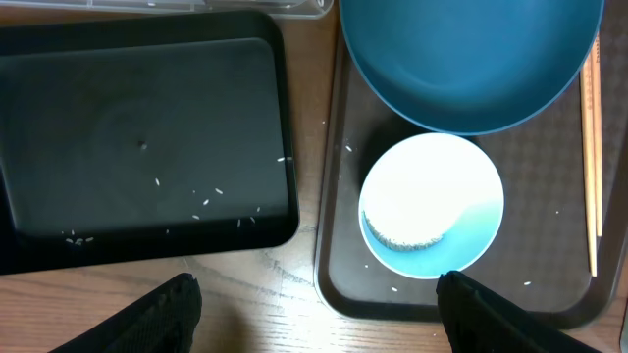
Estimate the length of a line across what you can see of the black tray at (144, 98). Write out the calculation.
Physical span ≈ 20.4 cm
Opposite edges: (133, 19), (150, 257)
Apparent span = √((150 - 133)² + (257 - 19)²) = 239 px
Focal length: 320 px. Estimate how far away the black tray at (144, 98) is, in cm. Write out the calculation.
Distance from the camera = focal length × physical span / apparent span = 320 × 20.4 / 239 = 27.3 cm
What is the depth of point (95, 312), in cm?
30.8
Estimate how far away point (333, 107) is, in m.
0.286
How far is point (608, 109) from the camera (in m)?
0.297
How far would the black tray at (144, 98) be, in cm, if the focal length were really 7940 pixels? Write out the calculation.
Distance from the camera = focal length × physical span / apparent span = 7940 × 20.4 / 239 = 677.7 cm
